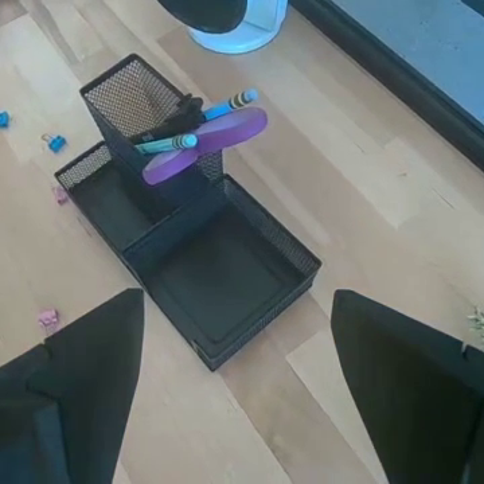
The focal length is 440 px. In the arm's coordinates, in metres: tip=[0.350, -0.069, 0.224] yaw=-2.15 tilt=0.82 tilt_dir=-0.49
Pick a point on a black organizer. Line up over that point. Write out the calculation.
Black organizer: pixel (192, 242)
Going straight down, the gripper lands at: (251, 408)
Error right in the picture ≈ -0.043 m
Error up in the picture ≈ 0.132 m
Picture right, in the arm's axes = (cos(yaw), sin(yaw)) = (cos(-2.15), sin(-2.15)) = (-0.547, -0.837)
Picture up, in the arm's axes = (-sin(yaw), cos(yaw)) = (0.837, -0.547)
Move = error right · picture right + error up · picture up = -0.043 · (-0.547, -0.837) + 0.132 · (0.837, -0.547) = (0.134, -0.036) m
Target = tip + move = (0.350, -0.069) + (0.134, -0.036) = (0.484, -0.105) m
Distance to move = √(0.134² + (-0.036)²) = 0.139 m
Lined up before moving (within 0.02 m)? 0.139 ≥ 0.02, so no
